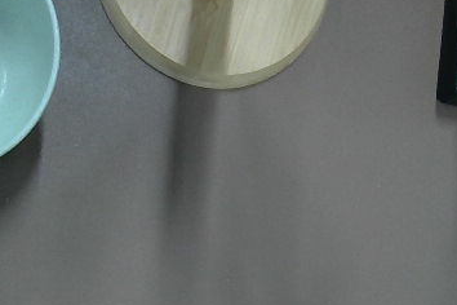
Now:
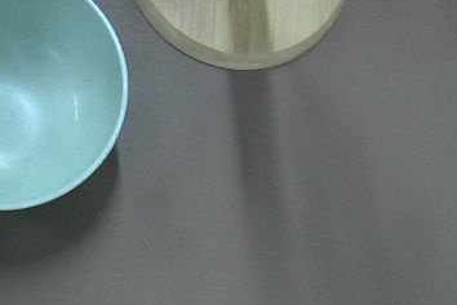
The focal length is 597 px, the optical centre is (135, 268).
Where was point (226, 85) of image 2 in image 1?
[172, 97]
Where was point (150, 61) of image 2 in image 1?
[98, 53]
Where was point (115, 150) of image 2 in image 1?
[37, 137]
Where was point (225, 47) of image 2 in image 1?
[178, 57]
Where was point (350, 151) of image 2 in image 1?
[282, 194]
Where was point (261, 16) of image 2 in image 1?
[222, 34]
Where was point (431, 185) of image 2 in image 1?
[355, 246]
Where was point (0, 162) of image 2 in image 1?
out of view
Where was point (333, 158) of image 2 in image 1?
[264, 197]
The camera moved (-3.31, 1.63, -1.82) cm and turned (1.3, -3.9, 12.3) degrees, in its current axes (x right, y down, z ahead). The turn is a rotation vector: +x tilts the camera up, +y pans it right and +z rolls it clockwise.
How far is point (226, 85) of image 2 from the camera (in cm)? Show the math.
In image 1: (172, 97)
Lens distortion: small
With the camera's turn undone = (172, 97) rotated by (-1.3, 3.9, -12.3) degrees = (176, 102)
Disparity in x = 176 - 226 = -50 px
Pixels from centre = 176 - 135 = 41 px
Depth = (focal length * move right - pixels from centre * move ahead) / disparity = (597 * (-3.31) - 41 * (-1.82)) / (-50) = (-1976.07 - (-74.62)) / (-50) = -1901.45 / (-50) = 38.0 cm
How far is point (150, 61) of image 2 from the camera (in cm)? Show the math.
In image 1: (98, 53)
Lens distortion: small
With the camera's turn undone = (98, 53) rotated by (-1.3, 3.9, -12.3) degrees = (96, 77)
Disparity in x = 96 - 150 = -54 px
Pixels from centre = 96 - 135 = -39 px
Depth = (focal length * move right - pixels from centre * move ahead) / disparity = (597 * (-3.31) - (-39) * (-1.82)) / (-54) = (-1976.07 - 70.98) / (-54) = -2047.05 / (-54) = 37.9 cm
